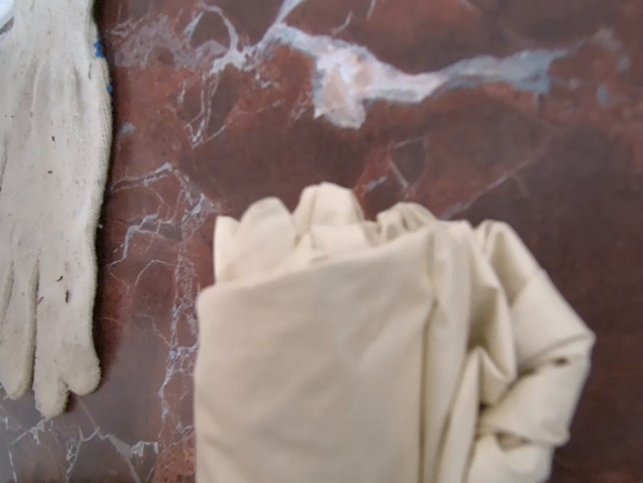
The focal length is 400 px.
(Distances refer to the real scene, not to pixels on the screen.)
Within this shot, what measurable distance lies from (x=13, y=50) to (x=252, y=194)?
178mm

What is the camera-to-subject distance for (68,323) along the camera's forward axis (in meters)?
0.183

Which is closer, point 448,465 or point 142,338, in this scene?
point 448,465

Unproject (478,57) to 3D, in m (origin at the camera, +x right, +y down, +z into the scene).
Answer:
(0.038, -0.040, 0.101)

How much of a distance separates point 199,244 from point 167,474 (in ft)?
0.284

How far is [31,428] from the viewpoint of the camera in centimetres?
21.5

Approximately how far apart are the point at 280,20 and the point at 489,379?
119 mm

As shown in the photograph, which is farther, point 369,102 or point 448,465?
point 369,102

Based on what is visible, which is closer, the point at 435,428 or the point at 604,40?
the point at 435,428

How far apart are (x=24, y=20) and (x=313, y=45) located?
0.175 meters

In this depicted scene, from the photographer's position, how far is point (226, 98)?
0.147 m

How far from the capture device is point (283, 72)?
134 mm

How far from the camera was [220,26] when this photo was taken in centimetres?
15.1

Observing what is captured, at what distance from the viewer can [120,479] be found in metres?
0.168

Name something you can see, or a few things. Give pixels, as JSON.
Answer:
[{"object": "rolled cream fabric umbrella", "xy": [367, 421]}]

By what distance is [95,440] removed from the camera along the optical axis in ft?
0.592

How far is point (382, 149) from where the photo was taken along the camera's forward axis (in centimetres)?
11.3

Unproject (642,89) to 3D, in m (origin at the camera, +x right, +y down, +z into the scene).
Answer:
(0.064, -0.028, 0.083)
